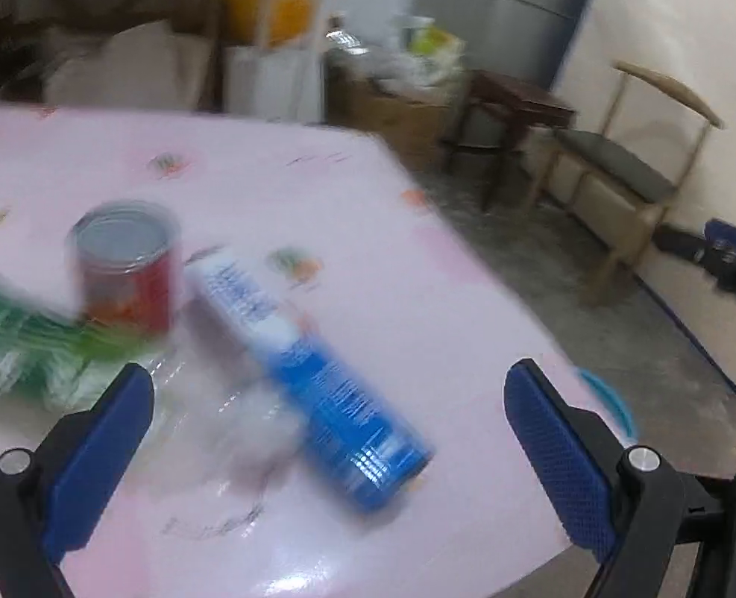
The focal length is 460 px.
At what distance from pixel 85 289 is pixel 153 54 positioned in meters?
1.215

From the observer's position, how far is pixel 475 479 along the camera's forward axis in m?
0.290

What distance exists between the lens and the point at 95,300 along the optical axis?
0.739ft

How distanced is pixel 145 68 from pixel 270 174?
3.067ft

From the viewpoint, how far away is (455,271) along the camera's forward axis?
1.536 feet

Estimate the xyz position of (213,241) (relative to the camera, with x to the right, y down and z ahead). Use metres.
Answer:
(-0.141, -0.051, 0.403)

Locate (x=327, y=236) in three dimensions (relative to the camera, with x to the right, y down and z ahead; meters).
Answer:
(-0.040, -0.062, 0.455)

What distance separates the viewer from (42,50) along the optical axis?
926mm

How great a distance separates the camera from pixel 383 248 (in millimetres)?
465

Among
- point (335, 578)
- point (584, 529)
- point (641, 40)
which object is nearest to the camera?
point (584, 529)

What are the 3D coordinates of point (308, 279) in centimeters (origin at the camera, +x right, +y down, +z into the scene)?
(-5.2, -1.7, 40.0)

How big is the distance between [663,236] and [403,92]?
4.872ft

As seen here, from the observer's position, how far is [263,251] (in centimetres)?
41.2

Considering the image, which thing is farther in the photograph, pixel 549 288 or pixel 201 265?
pixel 549 288

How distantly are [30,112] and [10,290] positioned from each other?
0.403 m

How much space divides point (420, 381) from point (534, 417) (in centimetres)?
24.3

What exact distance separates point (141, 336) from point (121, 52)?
1214 mm

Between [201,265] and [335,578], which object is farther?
[201,265]

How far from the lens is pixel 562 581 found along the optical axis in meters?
0.682

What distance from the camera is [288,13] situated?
1488 millimetres

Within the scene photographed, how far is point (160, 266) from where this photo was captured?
0.801 feet

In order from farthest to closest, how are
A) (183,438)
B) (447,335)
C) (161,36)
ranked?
(161,36)
(447,335)
(183,438)
